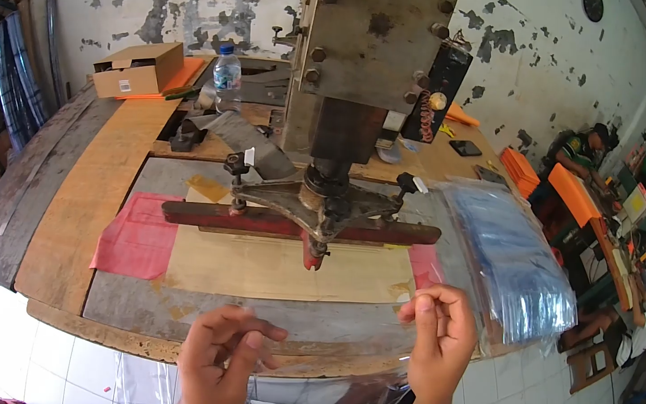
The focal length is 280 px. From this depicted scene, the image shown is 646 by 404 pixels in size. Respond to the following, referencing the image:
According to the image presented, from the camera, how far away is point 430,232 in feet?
1.59

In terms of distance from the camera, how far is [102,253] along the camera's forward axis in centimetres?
36.7

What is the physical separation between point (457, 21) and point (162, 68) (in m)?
1.56

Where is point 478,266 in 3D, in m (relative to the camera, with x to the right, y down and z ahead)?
(0.355, 0.140, 0.543)

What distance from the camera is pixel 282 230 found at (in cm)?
42.8

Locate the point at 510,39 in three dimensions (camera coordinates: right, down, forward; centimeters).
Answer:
(127.4, -108.8, 127.6)

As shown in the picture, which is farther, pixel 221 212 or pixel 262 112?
pixel 262 112

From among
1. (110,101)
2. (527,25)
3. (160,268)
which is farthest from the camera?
(527,25)

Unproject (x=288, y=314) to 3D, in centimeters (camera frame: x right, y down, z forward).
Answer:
(-5.1, 17.4, 40.2)

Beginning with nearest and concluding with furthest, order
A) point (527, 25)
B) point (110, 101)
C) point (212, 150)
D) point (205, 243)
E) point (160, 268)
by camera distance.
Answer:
1. point (160, 268)
2. point (205, 243)
3. point (212, 150)
4. point (110, 101)
5. point (527, 25)

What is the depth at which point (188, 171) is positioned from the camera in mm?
547

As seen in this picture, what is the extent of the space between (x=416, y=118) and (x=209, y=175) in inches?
18.36

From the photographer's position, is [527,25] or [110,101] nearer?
[110,101]

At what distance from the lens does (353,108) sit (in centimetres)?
26.6

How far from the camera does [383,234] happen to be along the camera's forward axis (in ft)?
1.51

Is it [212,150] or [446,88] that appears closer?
[446,88]

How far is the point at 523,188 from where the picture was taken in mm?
1733

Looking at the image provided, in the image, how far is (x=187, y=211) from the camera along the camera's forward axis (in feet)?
1.28

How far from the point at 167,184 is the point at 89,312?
0.30m

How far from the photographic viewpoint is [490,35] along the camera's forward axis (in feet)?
4.15

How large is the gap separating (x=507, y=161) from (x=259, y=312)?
2.26 metres

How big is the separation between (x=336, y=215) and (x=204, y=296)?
251mm

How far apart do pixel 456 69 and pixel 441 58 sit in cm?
4.9
